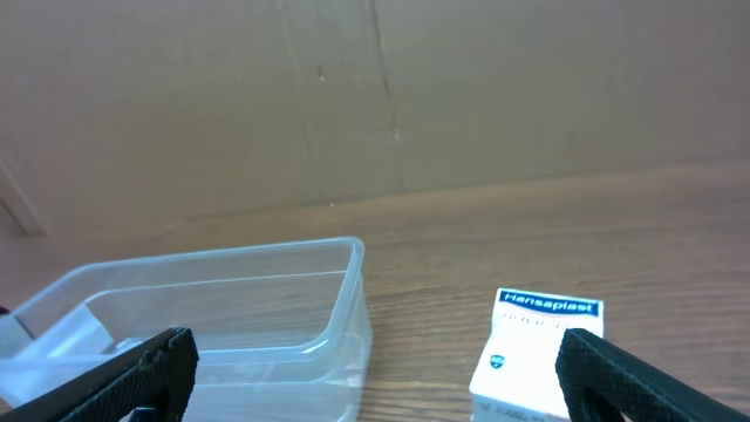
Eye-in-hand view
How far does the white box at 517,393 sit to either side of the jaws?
right 4 inches
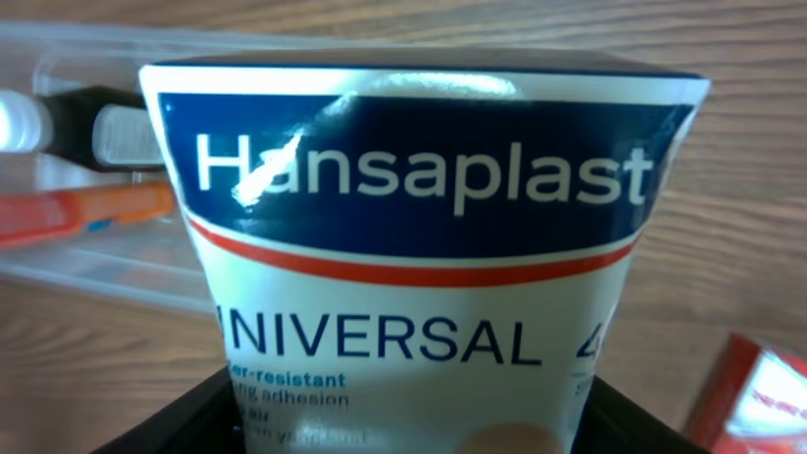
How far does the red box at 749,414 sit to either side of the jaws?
right 8 inches
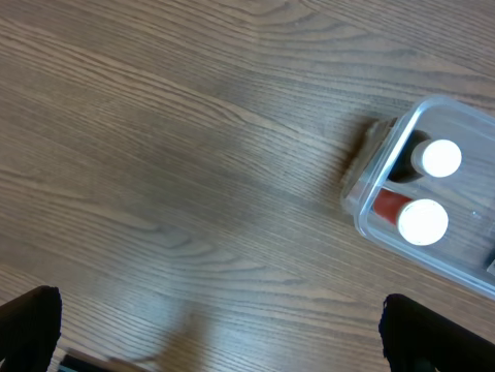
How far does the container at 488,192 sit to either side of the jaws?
right 12 inches
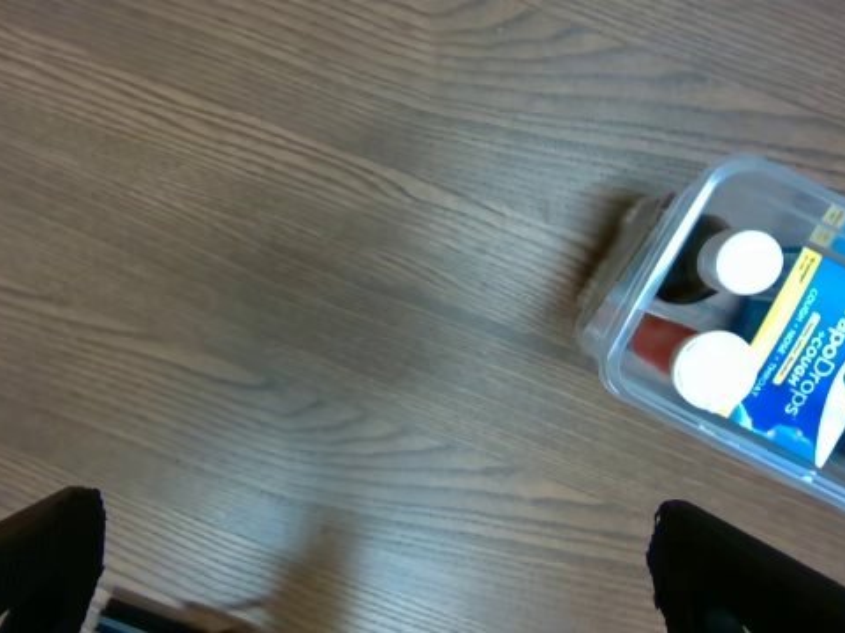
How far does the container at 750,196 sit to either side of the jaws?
right 8 inches
